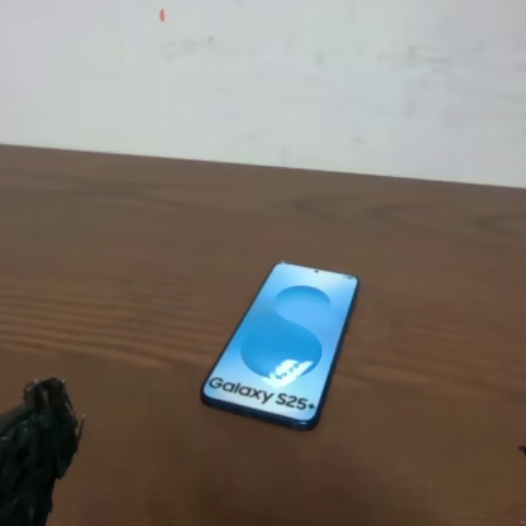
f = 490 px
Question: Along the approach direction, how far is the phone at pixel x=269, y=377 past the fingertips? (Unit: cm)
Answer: The forward distance from the fingertips along the approach axis to the phone at pixel x=269, y=377 is 17.3 centimeters.

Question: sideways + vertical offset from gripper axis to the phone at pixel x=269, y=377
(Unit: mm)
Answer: The alignment correction needed for the phone at pixel x=269, y=377 in the gripper frame is 20 millimeters to the left and 133 millimeters down.

